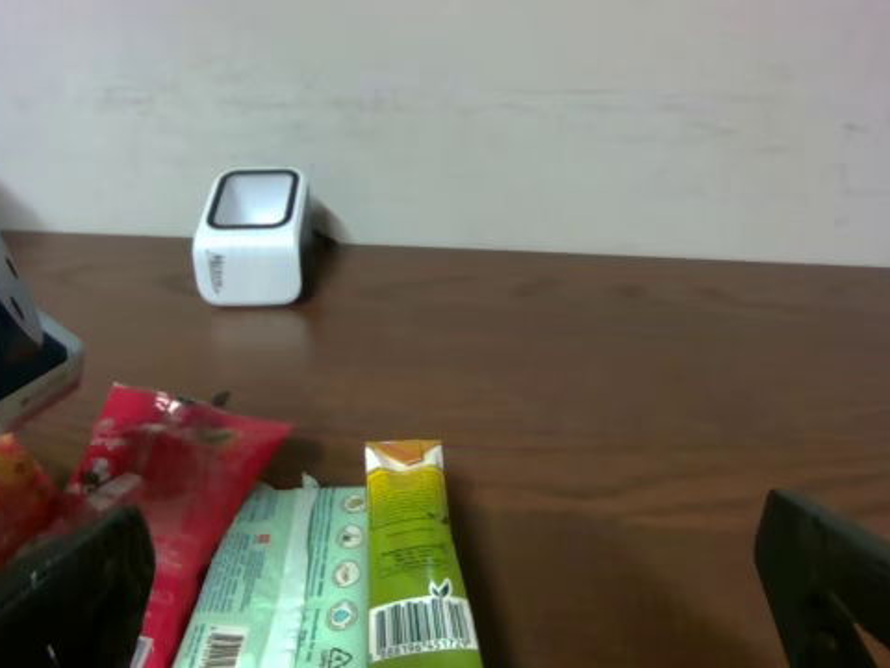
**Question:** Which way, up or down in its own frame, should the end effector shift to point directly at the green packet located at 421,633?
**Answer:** down

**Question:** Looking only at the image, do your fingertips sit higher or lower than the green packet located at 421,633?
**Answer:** higher

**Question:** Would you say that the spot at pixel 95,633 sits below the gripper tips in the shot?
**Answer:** yes

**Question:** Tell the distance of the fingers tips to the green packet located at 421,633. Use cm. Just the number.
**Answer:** 12.2

